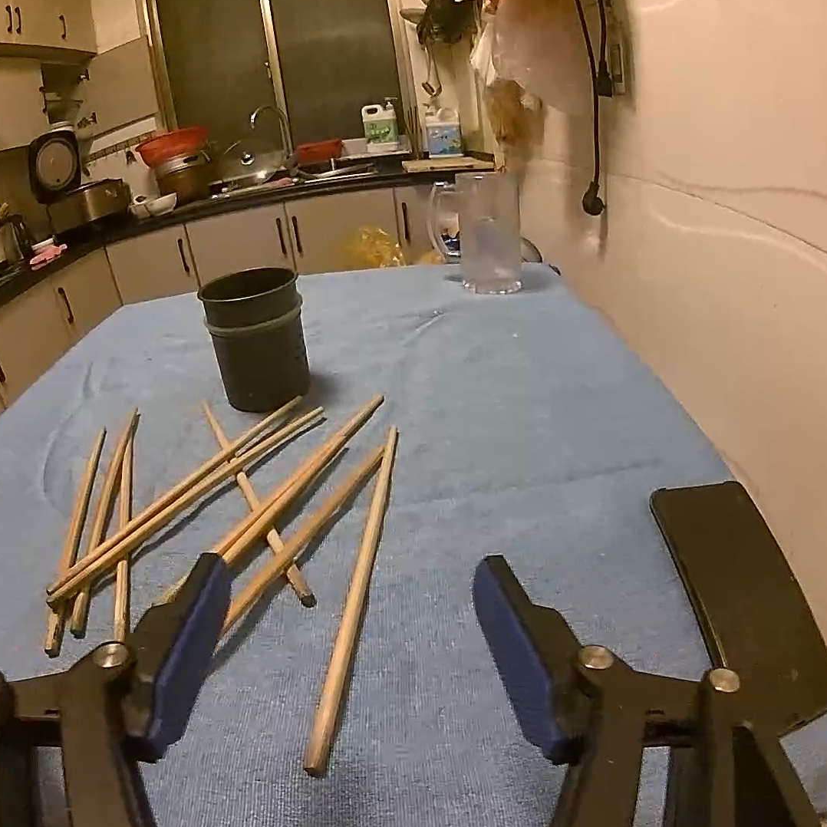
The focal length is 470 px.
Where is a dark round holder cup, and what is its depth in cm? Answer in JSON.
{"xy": [256, 339], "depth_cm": 34.6}
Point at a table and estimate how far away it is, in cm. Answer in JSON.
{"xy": [513, 400], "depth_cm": 35.3}
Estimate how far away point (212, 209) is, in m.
1.452
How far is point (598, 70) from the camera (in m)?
0.457
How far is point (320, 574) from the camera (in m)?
0.242
